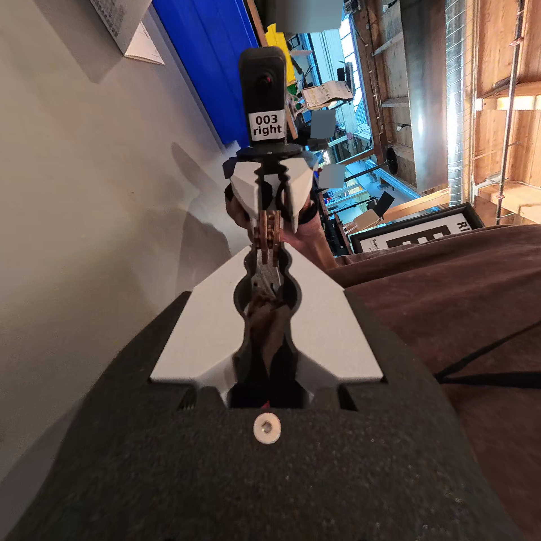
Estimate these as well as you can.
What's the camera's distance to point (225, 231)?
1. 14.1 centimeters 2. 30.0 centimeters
2
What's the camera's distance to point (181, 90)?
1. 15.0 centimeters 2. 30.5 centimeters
2
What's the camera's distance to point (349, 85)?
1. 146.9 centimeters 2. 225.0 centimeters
2
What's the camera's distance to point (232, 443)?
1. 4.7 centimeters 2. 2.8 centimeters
1
